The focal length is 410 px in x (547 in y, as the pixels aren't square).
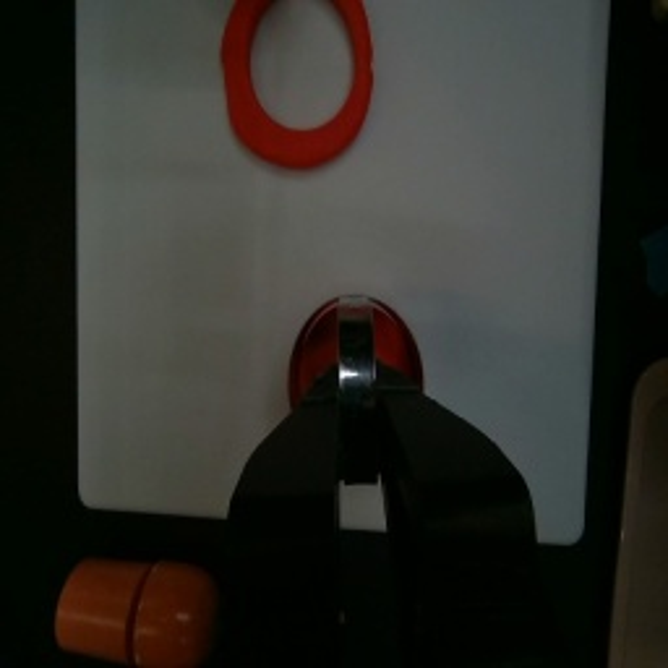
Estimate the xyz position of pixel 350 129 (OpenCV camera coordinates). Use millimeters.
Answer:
(9, -77, 205)

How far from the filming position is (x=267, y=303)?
21.6 cm

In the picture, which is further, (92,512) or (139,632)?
(92,512)

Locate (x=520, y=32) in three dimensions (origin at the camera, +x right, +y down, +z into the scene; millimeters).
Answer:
(94, -114, 204)

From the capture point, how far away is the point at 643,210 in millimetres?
205

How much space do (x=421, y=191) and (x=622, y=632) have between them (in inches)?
8.01

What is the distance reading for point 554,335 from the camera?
0.210 m

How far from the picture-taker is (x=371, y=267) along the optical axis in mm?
213

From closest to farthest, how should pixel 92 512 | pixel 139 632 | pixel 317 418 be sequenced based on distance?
pixel 317 418, pixel 139 632, pixel 92 512

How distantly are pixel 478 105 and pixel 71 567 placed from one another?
0.291m

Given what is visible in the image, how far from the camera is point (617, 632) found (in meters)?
0.214

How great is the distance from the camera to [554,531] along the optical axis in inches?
8.47

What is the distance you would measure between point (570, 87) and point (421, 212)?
8.8 centimetres

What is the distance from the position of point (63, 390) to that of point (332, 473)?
0.682 feet

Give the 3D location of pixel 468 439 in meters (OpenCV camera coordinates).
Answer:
(0.029, 0.017, 0.087)

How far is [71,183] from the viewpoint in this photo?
0.219 m

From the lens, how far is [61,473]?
0.744 ft

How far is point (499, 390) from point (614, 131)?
0.113 metres

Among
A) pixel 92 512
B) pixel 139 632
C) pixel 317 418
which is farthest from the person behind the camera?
pixel 92 512

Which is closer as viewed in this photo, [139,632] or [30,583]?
[139,632]

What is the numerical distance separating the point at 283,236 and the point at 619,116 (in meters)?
0.176

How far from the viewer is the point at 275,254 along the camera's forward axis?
21.5 centimetres
